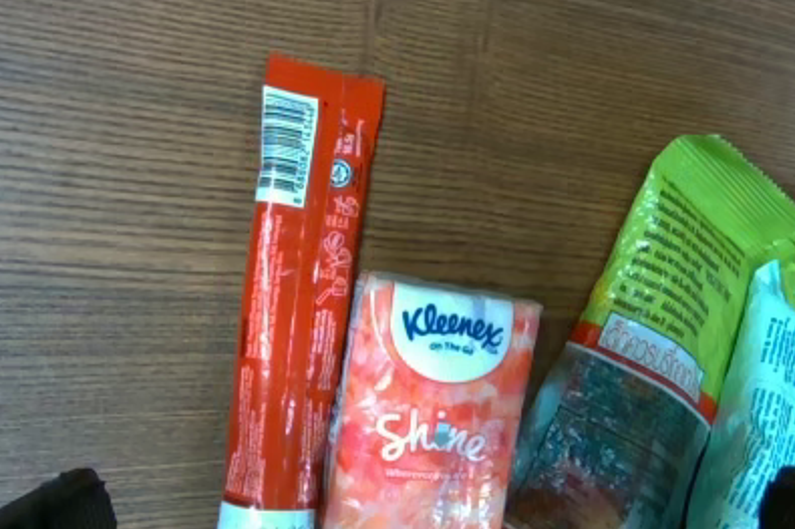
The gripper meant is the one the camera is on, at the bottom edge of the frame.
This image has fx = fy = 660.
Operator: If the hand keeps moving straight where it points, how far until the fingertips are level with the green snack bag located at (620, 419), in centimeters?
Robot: The green snack bag located at (620, 419): 9.5cm.
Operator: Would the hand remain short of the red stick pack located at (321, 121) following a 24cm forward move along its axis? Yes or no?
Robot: No
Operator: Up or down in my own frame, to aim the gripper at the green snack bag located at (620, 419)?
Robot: It's down in the gripper's frame.
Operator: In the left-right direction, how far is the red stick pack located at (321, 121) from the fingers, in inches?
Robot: Looks like 1.3in to the left.
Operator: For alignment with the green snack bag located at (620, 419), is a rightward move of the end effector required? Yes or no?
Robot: Yes
